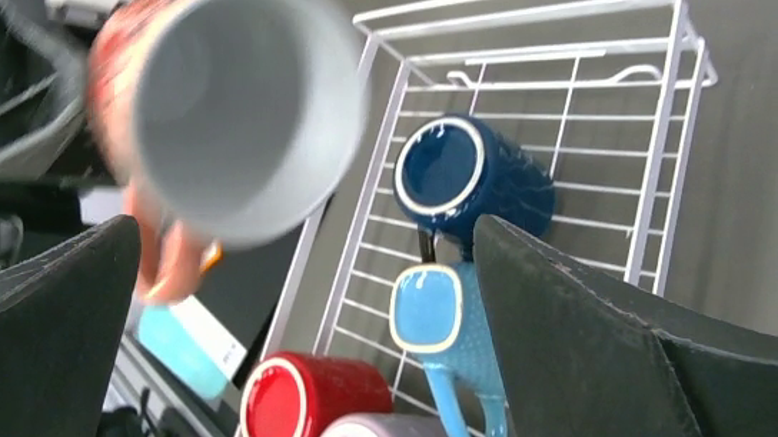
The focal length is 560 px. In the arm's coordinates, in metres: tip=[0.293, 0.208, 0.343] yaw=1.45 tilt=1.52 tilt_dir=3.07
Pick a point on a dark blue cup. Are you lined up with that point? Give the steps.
Dark blue cup: at (458, 170)
Where the gripper would land if lowered vertically: (674, 409)
Gap right in the image ≈ -0.049 m
Gap up in the image ≈ 0.136 m
Image right, in the arm's axes = (cos(yaw), sin(yaw)) = (cos(1.45), sin(1.45)) = (0.121, 0.993)
Image up, in the arm's axes = (-sin(yaw), cos(yaw)) = (-0.993, 0.121)
Move = gap right × image right + gap up × image up = -0.049 × (0.121, 0.993) + 0.136 × (-0.993, 0.121) = (-0.141, -0.032) m
Target = tip + move = (0.293, 0.208) + (-0.141, -0.032) = (0.152, 0.176) m
Length of the move = √((-0.141)² + (-0.032)²) = 0.145 m
Lined up (within 0.02 m)? 0.145 ≥ 0.02, so no
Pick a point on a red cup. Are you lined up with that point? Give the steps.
Red cup: at (296, 394)
Where the gripper would land if lowered vertically: (674, 409)
Gap right in the image ≈ -0.205 m
Gap up in the image ≈ 0.021 m
Image right, in the arm's axes = (cos(yaw), sin(yaw)) = (cos(1.45), sin(1.45)) = (0.121, 0.993)
Image up, in the arm's axes = (-sin(yaw), cos(yaw)) = (-0.993, 0.121)
Move = gap right × image right + gap up × image up = -0.205 × (0.121, 0.993) + 0.021 × (-0.993, 0.121) = (-0.046, -0.201) m
Target = tip + move = (0.293, 0.208) + (-0.046, -0.201) = (0.247, 0.007) m
Length of the move = √((-0.046)² + (-0.201)²) = 0.206 m
Lined up (within 0.02 m)? 0.206 ≥ 0.02, so no
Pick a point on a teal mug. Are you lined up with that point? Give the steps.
Teal mug: at (439, 324)
Where the gripper would land if lowered vertically: (674, 409)
Gap right in the image ≈ -0.069 m
Gap up in the image ≈ 0.034 m
Image right, in the arm's axes = (cos(yaw), sin(yaw)) = (cos(1.45), sin(1.45)) = (0.121, 0.993)
Image up, in the arm's axes = (-sin(yaw), cos(yaw)) = (-0.993, 0.121)
Move = gap right × image right + gap up × image up = -0.069 × (0.121, 0.993) + 0.034 × (-0.993, 0.121) = (-0.042, -0.064) m
Target = tip + move = (0.293, 0.208) + (-0.042, -0.064) = (0.251, 0.144) m
Length of the move = √((-0.042)² + (-0.064)²) = 0.077 m
Lined up (within 0.02 m)? 0.077 ≥ 0.02, so no
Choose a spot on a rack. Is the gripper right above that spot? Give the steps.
Rack: at (588, 67)
Where the gripper would land if lowered vertically: (674, 409)
Gap right in the image ≈ 0.029 m (measured parallel to the ground, though from here the point appears left of the landing spot)
Gap up in the image ≈ 0.258 m
Image right, in the arm's axes = (cos(yaw), sin(yaw)) = (cos(1.45), sin(1.45)) = (0.121, 0.993)
Image up, in the arm's axes = (-sin(yaw), cos(yaw)) = (-0.993, 0.121)
Move = gap right × image right + gap up × image up = 0.029 × (0.121, 0.993) + 0.258 × (-0.993, 0.121) = (-0.253, 0.060) m
Target = tip + move = (0.293, 0.208) + (-0.253, 0.060) = (0.040, 0.268) m
Length of the move = √((-0.253)² + 0.060²) = 0.260 m
Lined up (within 0.02 m)? 0.260 ≥ 0.02, so no
